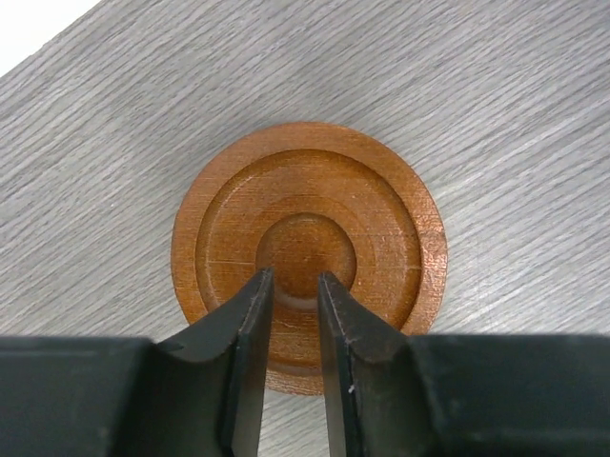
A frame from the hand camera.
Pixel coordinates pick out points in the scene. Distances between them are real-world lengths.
* **distance the spot at pixel (95, 84) to the spot at pixel (494, 38):** 0.165 m.
* **camera range to the spot at pixel (421, 110):** 0.147 m.
* **sensor-to-spot at pixel (420, 332) distance:** 0.142 m.
* **the spot at pixel (317, 117) ↔ the spot at pixel (150, 39) distance:** 0.079 m.
* **the spot at pixel (150, 39) distance from lens:** 0.157 m.
* **camera depth of the spot at pixel (348, 264):** 0.146 m.
* **the spot at pixel (494, 38) z distance from camera:** 0.142 m.
* **range to the spot at pixel (317, 117):** 0.152 m.
